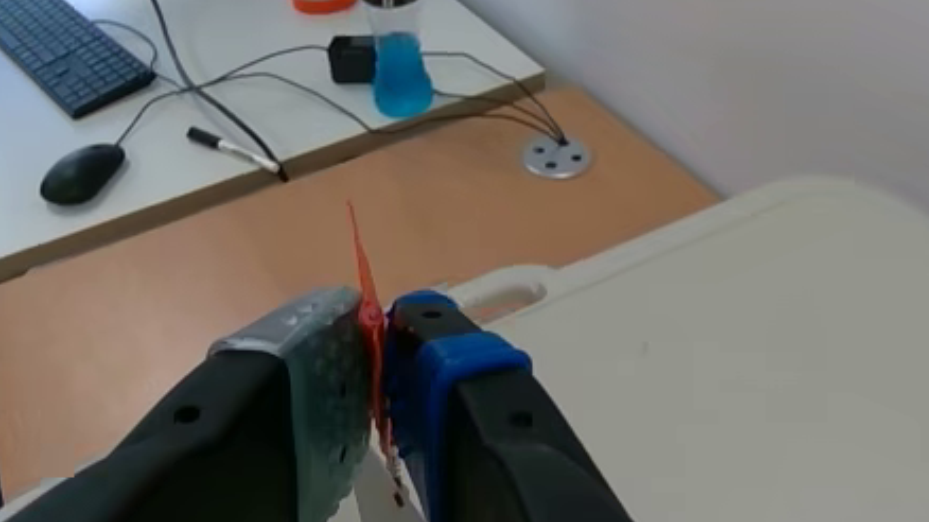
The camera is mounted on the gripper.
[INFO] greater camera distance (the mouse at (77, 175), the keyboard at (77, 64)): keyboard
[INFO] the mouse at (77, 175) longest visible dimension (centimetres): 9.0
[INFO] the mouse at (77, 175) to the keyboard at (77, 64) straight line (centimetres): 25.9
